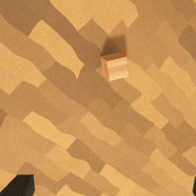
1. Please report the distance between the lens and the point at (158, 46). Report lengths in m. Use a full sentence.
The point at (158, 46) appears at a camera distance of 0.339 metres.
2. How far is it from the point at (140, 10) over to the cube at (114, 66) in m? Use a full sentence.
The vector from the point at (140, 10) to the cube at (114, 66) has a length of 0.091 metres.
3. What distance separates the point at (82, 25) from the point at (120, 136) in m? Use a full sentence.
The point at (82, 25) and the point at (120, 136) are 0.195 metres apart.
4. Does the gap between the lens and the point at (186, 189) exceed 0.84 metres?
nope
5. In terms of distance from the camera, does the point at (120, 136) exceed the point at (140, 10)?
yep
